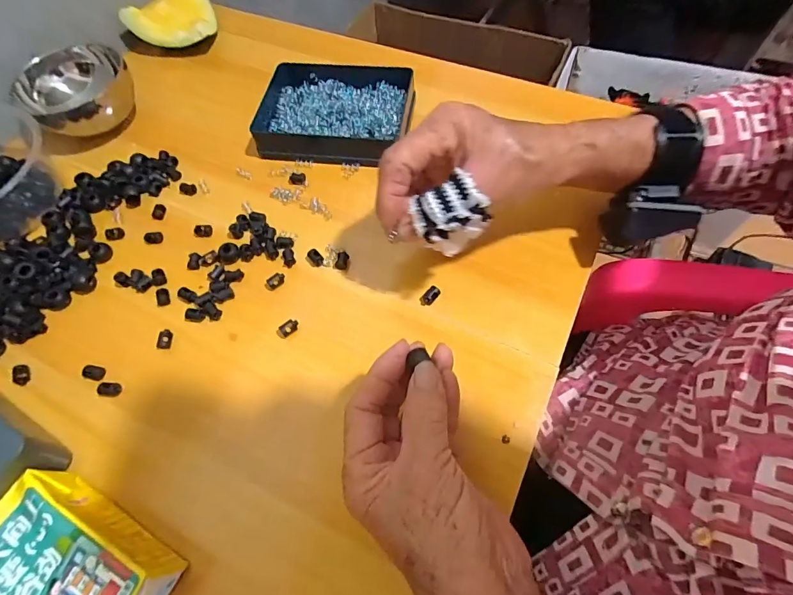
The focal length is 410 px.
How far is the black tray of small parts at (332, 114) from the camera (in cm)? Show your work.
Edges: (258, 108), (411, 118)
Actual size ≈ 15.5 cm
Size in the image = √((411 − 258)² + (118 − 108)²) = 153 px
Distance = focal length × actual size ÷ size in the image = 410 × 15.5 ÷ 153 = 41.5 cm
